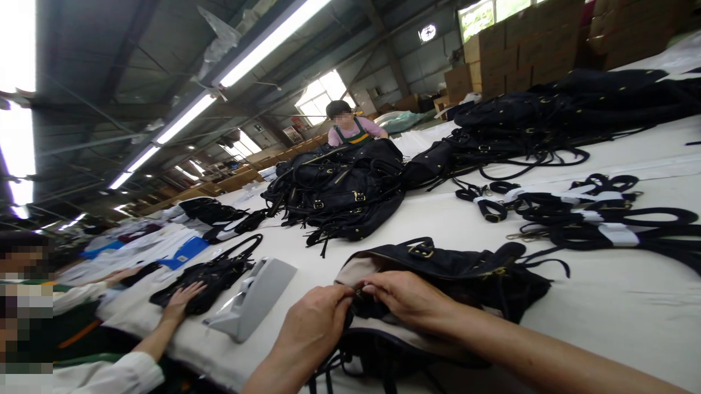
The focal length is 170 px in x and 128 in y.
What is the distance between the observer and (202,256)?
1028mm

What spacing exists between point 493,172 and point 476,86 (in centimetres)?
421.5

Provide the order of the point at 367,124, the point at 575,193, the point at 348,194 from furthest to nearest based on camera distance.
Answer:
the point at 367,124 → the point at 348,194 → the point at 575,193

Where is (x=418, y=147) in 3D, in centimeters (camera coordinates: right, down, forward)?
(42.9, -41.6, 106.9)

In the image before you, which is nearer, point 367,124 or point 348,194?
point 348,194

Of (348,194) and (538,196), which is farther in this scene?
(348,194)

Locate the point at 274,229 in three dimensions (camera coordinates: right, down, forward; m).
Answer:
(-0.375, 0.218, 0.906)

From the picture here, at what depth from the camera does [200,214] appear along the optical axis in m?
1.219

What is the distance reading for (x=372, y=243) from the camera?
506 millimetres

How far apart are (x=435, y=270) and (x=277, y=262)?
0.446m

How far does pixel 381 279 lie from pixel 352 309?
0.119 meters

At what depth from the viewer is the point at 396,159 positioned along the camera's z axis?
864 mm

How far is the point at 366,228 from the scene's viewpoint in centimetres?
51.5

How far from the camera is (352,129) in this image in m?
1.492

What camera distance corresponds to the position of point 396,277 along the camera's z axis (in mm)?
233

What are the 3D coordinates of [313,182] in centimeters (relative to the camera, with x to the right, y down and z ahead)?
(-13.9, -7.2, 68.5)

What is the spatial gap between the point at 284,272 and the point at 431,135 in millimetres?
1345

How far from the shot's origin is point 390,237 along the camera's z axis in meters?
0.498

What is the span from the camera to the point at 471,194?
493 mm

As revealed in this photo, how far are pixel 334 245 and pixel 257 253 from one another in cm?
37.4

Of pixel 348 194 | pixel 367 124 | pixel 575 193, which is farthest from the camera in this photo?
pixel 367 124

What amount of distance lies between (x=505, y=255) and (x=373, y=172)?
0.526m
